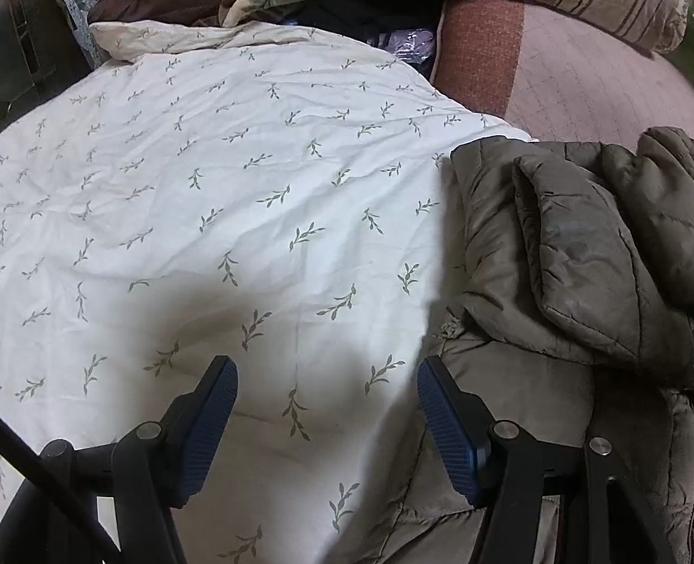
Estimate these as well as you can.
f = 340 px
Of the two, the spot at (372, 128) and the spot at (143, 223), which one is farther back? The spot at (372, 128)
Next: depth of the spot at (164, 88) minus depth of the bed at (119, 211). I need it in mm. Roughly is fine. Approximately 99 mm
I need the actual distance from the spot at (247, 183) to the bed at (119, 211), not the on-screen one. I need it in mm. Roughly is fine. Approximately 107 mm
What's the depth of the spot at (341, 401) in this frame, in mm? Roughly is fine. Approximately 168 mm
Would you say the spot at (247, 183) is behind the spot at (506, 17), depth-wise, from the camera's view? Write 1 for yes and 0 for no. 0
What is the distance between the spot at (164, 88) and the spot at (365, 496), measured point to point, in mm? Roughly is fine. Approximately 444 mm
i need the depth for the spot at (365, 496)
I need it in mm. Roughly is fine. Approximately 144 mm
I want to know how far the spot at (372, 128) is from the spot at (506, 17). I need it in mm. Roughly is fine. Approximately 273 mm
